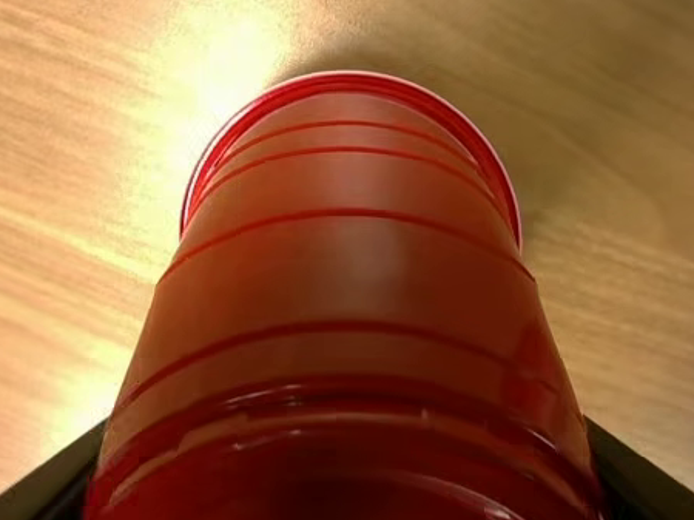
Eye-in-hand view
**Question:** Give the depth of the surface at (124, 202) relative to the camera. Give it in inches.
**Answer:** Roughly 7.8 in.

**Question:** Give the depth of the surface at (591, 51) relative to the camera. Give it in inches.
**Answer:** Roughly 6.5 in.

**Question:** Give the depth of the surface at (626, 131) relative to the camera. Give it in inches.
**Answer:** Roughly 6.9 in.

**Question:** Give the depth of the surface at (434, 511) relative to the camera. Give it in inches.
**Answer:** Roughly 2.7 in.

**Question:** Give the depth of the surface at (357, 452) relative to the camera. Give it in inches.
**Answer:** Roughly 2.6 in.

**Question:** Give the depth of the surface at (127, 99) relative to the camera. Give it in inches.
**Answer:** Roughly 7.2 in.

